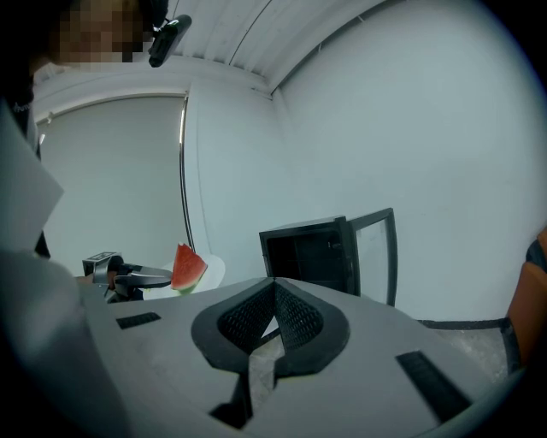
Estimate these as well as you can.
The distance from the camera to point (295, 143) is 49 in.
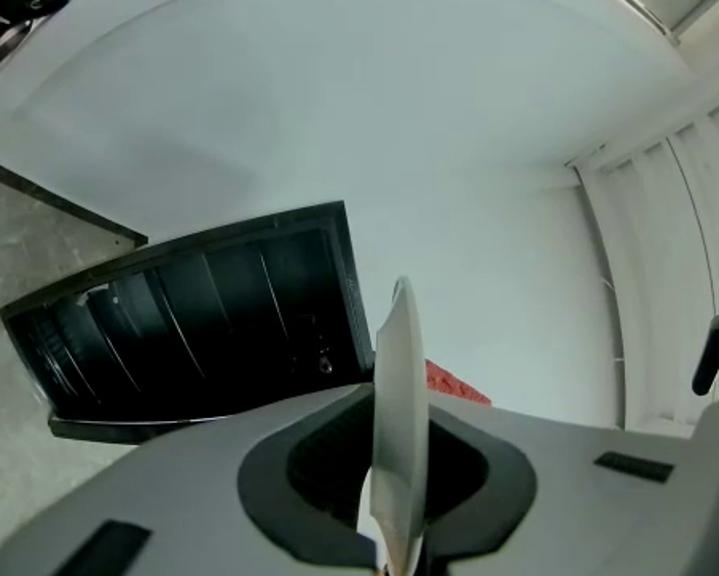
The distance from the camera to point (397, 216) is 44 in.
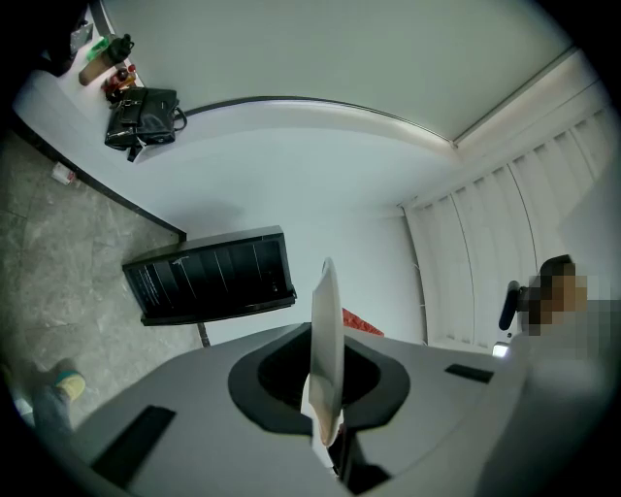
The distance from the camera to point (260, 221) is 56 in.
